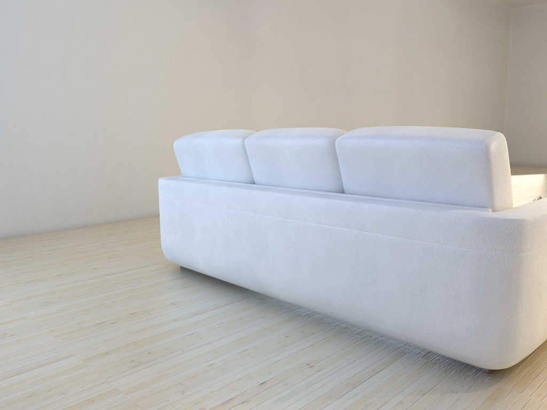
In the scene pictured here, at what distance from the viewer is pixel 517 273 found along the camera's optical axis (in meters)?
1.48

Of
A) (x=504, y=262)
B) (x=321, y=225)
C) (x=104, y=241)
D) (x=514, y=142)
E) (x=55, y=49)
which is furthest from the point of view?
(x=514, y=142)

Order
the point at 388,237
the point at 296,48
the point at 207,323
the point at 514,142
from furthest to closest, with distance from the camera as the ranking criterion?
the point at 514,142 → the point at 296,48 → the point at 207,323 → the point at 388,237

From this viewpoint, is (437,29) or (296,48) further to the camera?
(437,29)

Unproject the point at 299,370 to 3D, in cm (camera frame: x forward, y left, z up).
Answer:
(169, -9, -59)

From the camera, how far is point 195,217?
261 cm

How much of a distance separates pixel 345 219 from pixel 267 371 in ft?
2.12

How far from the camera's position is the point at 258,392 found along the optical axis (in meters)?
1.55

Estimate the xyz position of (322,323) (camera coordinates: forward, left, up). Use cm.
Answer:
(210, -22, -52)

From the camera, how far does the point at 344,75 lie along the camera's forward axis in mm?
6822

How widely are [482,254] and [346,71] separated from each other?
18.9 feet

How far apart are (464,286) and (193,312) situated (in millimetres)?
1245

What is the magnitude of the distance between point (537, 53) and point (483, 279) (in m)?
11.1

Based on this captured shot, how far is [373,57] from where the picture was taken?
7.27m

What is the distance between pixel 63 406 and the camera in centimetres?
148

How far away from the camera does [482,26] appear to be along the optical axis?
987cm

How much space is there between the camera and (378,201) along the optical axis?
1.81 metres

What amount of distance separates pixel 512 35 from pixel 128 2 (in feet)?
31.6

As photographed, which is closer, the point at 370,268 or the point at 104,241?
the point at 370,268

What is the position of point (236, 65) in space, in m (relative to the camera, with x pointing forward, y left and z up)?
(5.43, 0.42, 1.60)

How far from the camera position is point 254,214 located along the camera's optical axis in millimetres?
2264

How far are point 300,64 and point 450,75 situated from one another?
4278mm
